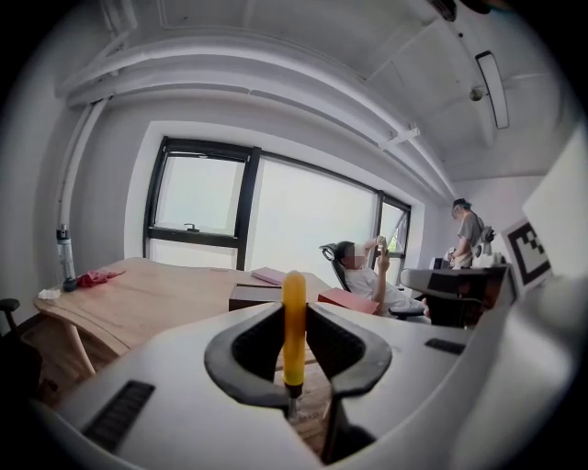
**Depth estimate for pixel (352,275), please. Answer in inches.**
40.8

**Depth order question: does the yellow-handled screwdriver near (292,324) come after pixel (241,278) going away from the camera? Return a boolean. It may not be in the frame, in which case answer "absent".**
False

